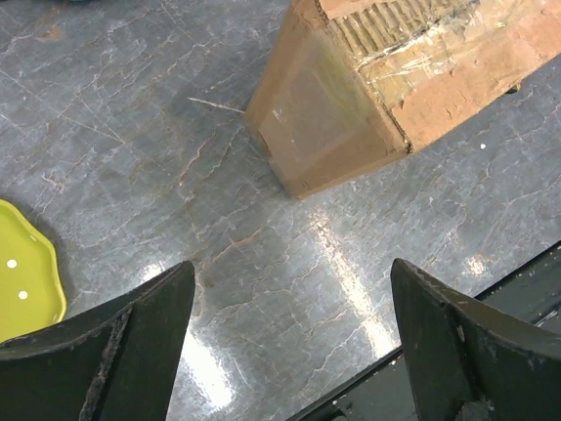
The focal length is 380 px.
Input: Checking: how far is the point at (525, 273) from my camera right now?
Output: 44.5 cm
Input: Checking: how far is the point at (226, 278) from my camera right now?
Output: 38.0 cm
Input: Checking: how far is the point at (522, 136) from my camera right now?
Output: 46.3 cm
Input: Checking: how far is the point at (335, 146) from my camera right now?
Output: 23.8 cm
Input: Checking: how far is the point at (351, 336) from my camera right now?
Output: 39.9 cm
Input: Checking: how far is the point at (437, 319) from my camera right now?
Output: 9.7 cm
